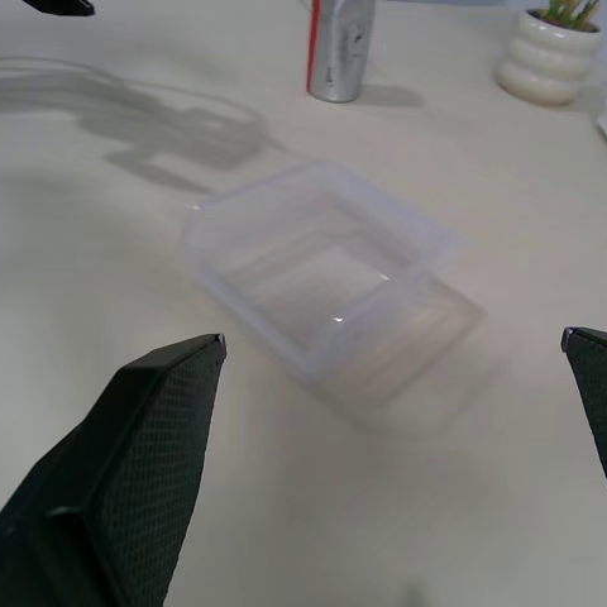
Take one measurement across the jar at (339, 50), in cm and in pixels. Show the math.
Physical span ≈ 5.3 cm
Endpoints: (310, 49), (368, 52)
Span in pixels = √((368 - 310)² + (52 - 49)²) = 58 px
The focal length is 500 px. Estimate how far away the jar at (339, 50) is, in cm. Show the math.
Depth = focal length × physical span / span in pixels = 500 × 5.3 / 58 = 45.7 cm
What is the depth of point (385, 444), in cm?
21.1
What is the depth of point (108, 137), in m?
0.351
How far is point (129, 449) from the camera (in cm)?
6.2
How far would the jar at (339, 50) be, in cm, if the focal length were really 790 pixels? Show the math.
Depth = focal length × physical span / span in pixels = 790 × 5.3 / 58 = 72.2 cm
